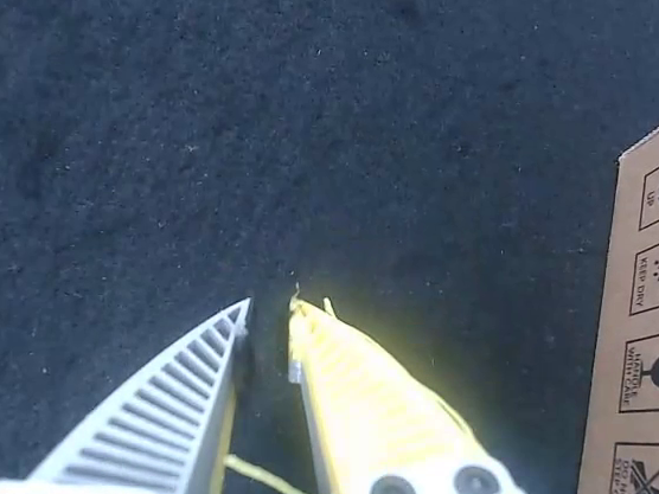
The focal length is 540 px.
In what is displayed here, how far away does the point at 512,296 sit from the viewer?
19.0 centimetres

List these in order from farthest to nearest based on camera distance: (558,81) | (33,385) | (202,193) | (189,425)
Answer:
(558,81)
(202,193)
(33,385)
(189,425)

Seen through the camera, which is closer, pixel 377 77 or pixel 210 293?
pixel 210 293

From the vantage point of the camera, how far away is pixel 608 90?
23.4 cm

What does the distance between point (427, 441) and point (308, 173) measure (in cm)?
12.1

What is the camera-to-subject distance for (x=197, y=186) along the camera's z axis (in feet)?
0.60

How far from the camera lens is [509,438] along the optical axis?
17.2 cm

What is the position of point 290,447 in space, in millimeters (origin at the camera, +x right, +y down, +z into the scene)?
(-11, 57, 155)

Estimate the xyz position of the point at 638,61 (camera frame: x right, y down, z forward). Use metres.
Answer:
(0.138, -0.083, 0.244)

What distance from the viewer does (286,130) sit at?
196mm

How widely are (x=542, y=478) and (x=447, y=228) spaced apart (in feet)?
0.28

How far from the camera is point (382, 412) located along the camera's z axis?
96mm

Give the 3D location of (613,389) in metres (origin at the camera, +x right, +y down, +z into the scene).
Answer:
(0.090, 0.045, 0.174)

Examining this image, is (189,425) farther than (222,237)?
No

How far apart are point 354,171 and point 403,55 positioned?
5.9 cm

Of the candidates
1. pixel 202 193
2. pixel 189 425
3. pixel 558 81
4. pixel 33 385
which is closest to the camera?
pixel 189 425

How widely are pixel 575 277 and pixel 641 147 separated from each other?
0.06 metres

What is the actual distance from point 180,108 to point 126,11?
0.05 m

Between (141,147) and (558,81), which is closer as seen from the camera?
(141,147)

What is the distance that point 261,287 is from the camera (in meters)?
0.17

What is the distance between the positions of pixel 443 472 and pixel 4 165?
0.16 meters

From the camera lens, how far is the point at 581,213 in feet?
0.68

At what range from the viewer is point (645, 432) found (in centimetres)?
15.3
